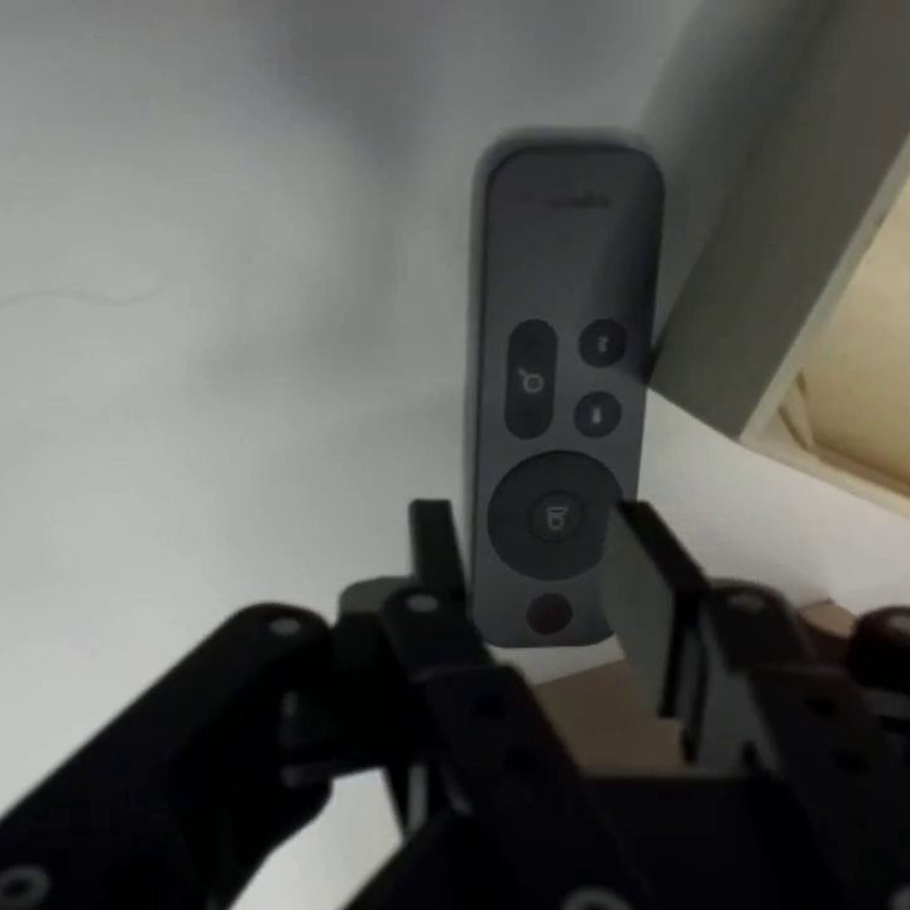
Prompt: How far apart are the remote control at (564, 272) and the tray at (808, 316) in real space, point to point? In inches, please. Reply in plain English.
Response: The direct distance between the remote control at (564, 272) and the tray at (808, 316) works out to 2.6 inches.

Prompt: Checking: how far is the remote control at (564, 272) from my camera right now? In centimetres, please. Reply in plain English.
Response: The remote control at (564, 272) lies at roughly 24.0 centimetres from the camera.

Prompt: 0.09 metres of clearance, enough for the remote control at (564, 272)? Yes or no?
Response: Yes.

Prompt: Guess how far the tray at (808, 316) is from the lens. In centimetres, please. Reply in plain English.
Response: The camera is separated from the tray at (808, 316) by 19.2 centimetres.

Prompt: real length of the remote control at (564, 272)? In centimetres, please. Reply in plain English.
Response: Along its longest axis, the remote control at (564, 272) measures 14.3 centimetres.

